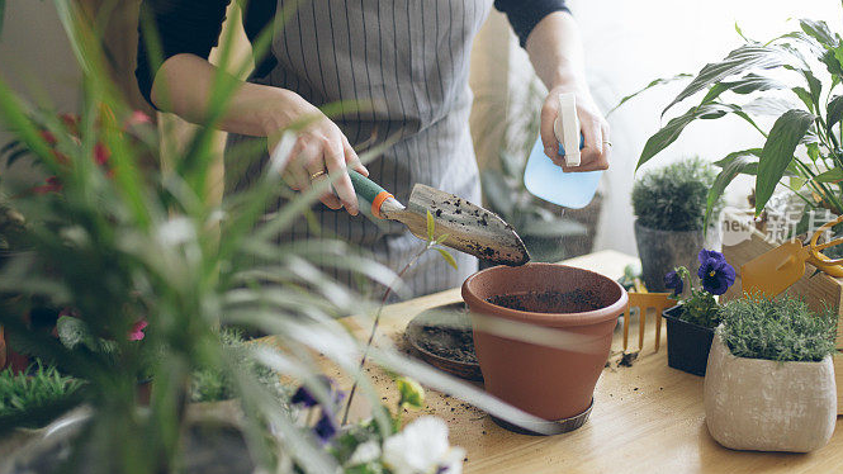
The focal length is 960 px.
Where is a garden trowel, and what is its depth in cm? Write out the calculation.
Location: (445, 221)
Opposite edges: (351, 183), (530, 257)
Span in the image = sqrt((530 - 351)^2 + (257 - 183)^2) = 194 px
Real span ≈ 20.3 cm
Distance from the camera = focal length * real span / span in the image = 960 * 20.3 / 194 = 100.5 cm
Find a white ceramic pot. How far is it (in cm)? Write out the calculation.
Location: (768, 402)
Opposite edges: (704, 387), (836, 417)
Span in the image = sqrt((836 - 704)^2 + (417 - 387)^2) = 135 px
Real span ≈ 12.8 cm
Distance from the camera = focal length * real span / span in the image = 960 * 12.8 / 135 = 91.0 cm
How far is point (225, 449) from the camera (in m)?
0.637
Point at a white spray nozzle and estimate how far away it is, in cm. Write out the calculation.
Location: (568, 128)
Opposite edges: (566, 93), (572, 166)
Span in the image = sqrt((572 - 566)^2 + (166 - 93)^2) = 73 px
Real span ≈ 8.8 cm
Distance from the camera = focal length * real span / span in the image = 960 * 8.8 / 73 = 115.7 cm
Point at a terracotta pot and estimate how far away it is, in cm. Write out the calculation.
Location: (541, 363)
Opposite edges: (530, 264), (562, 418)
Span in the image = sqrt((562 - 530)^2 + (418 - 264)^2) = 157 px
Real span ≈ 15.2 cm
Distance from the camera = focal length * real span / span in the image = 960 * 15.2 / 157 = 92.9 cm
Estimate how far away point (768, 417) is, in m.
0.901
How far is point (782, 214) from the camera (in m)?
1.161
